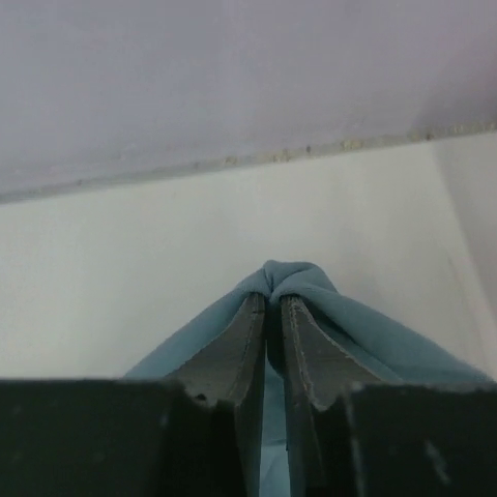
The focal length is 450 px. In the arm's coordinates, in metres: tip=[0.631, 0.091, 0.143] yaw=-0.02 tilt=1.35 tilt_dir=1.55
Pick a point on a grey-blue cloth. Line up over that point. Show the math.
Grey-blue cloth: at (404, 357)
Going straight down, the gripper lands at: (275, 375)
Error right in the picture ≈ 0.044 m
Error up in the picture ≈ -0.016 m (measured in the arm's xy plane; from this camera angle, the point appears above the landing spot)
Picture right, in the arm's axes = (cos(yaw), sin(yaw)) = (cos(-0.02), sin(-0.02)) = (1.000, -0.020)
Picture up, in the arm's axes = (-sin(yaw), cos(yaw)) = (0.020, 1.000)
Move = error right · picture right + error up · picture up = 0.044 · (1.000, -0.020) + (-0.016) · (0.020, 1.000) = (0.044, -0.017) m
New position = tip + move = (0.631, 0.091) + (0.044, -0.017) = (0.675, 0.074) m
Distance to move = √(0.044² + (-0.017)²) = 0.047 m
Lined up before the move (within 0.02 m)? 0.047 ≥ 0.02, so no
